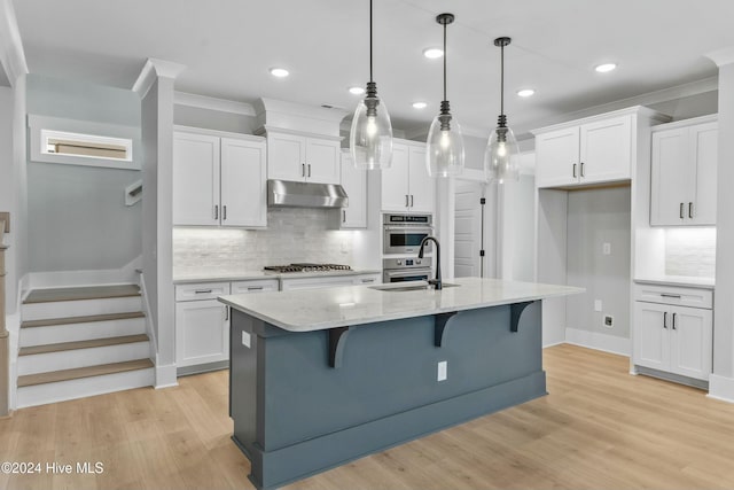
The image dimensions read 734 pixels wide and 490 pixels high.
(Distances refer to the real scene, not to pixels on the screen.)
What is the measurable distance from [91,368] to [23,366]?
459mm

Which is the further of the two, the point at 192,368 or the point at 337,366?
the point at 192,368

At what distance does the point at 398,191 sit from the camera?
5.50 meters

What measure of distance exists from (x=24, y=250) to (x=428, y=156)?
424cm

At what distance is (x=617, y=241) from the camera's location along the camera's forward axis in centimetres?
500

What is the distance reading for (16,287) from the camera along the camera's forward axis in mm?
3850

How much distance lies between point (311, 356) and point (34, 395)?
2.40 meters

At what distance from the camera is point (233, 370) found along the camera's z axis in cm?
282

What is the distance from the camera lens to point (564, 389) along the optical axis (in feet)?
12.6

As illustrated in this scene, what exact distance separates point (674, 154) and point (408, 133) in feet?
10.2

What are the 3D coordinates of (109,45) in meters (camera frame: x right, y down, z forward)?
(-1.92, -1.49, 3.41)

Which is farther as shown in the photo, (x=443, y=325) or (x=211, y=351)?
(x=211, y=351)

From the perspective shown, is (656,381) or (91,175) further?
(91,175)

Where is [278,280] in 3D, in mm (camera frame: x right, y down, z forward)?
(-882, 353, 4527)

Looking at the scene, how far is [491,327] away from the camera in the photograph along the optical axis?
11.1 ft

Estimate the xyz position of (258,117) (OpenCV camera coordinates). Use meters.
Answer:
(-1.17, -1.38, 4.93)

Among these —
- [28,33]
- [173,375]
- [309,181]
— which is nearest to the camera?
[28,33]

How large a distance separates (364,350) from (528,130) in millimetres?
4262

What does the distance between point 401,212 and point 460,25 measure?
8.93ft

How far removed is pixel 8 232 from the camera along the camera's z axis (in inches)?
140

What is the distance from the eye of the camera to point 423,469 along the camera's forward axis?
8.19ft

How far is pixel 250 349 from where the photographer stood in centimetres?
254

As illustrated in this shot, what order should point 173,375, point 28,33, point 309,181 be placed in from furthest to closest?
point 309,181
point 173,375
point 28,33
